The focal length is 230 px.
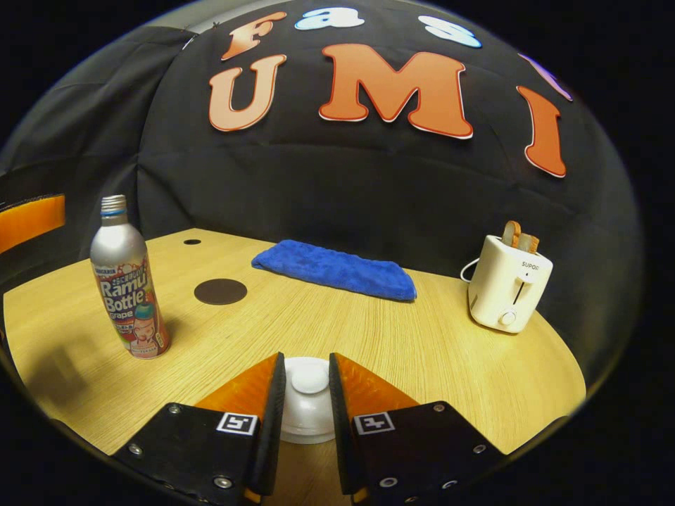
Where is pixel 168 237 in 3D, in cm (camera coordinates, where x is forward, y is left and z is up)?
(59.6, 55.7, 6.4)

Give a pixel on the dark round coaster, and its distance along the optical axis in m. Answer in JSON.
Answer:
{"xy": [220, 291], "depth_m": 0.360}

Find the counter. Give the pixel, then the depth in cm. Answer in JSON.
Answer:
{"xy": [415, 352], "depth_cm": 27.4}

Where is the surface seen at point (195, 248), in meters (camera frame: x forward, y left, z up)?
(0.546, 0.399, 0.019)

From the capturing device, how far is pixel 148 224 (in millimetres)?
765

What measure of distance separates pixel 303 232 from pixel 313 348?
1.365 ft

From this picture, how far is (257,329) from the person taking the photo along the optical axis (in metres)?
0.282

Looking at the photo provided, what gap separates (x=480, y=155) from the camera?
397 millimetres

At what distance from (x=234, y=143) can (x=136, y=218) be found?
657 millimetres

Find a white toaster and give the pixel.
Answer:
(509, 283)

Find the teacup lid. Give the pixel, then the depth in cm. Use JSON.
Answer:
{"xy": [308, 376], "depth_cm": 12.0}

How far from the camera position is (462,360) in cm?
25.2

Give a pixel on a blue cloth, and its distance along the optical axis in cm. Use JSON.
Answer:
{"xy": [336, 270], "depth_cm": 48.6}

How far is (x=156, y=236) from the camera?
31.08 inches

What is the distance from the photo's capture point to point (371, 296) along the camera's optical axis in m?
0.428

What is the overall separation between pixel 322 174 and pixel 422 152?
260 millimetres

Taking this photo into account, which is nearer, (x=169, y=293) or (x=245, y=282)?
(x=169, y=293)

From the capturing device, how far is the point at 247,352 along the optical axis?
23.2 cm

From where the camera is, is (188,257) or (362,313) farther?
(188,257)

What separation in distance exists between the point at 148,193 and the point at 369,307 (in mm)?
1039

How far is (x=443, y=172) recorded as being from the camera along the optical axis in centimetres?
45.1

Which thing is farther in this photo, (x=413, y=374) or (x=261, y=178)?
(x=261, y=178)
